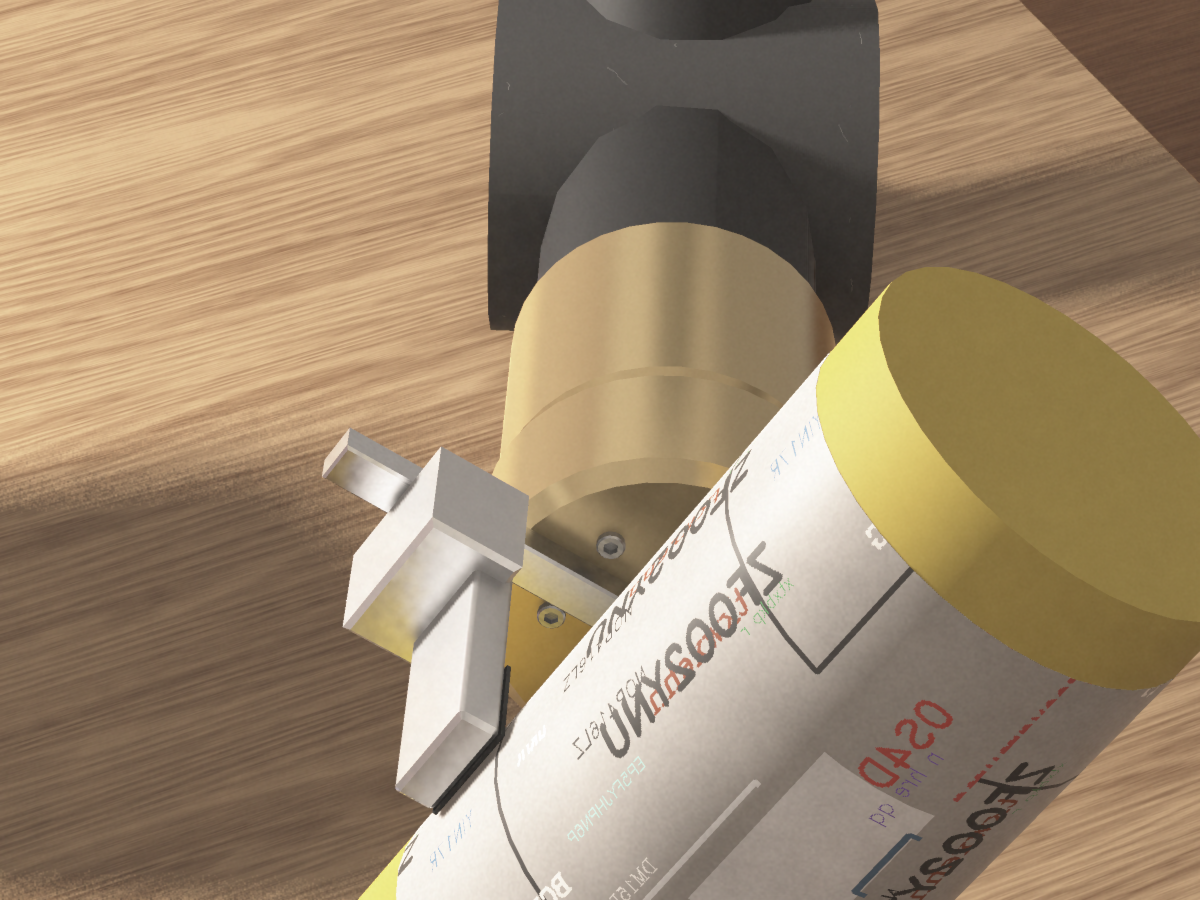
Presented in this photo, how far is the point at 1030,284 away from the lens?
3.669 ft

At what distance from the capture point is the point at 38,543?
102.8 cm

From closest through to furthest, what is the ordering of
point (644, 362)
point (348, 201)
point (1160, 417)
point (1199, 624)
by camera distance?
point (1199, 624) → point (1160, 417) → point (644, 362) → point (348, 201)

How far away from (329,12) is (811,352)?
1.774ft

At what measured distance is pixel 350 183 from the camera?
1147 mm

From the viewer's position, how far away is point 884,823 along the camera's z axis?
0.551 meters

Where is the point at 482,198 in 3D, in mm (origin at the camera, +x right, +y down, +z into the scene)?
(-35, -75, 1143)

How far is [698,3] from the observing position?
0.763 m

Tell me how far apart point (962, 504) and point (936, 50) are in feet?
2.278

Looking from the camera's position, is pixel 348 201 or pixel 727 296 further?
pixel 348 201

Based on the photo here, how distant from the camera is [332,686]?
0.990 m

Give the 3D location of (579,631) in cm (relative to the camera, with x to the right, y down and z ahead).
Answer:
(-0.4, 3.1, 66.4)

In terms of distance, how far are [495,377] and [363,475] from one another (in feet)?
1.455

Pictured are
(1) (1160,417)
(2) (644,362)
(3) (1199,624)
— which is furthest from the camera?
(2) (644,362)

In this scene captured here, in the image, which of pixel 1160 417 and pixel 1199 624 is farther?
pixel 1160 417

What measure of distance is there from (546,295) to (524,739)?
14.5cm

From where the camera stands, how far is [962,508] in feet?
1.722

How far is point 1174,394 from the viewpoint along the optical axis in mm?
1083

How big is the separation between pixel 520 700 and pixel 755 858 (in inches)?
4.91

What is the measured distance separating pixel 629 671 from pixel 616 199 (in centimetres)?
18.5

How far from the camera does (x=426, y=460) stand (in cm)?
105.6

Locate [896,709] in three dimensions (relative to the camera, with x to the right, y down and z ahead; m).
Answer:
(0.042, 0.037, 0.539)

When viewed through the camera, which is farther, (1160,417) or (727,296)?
(727,296)
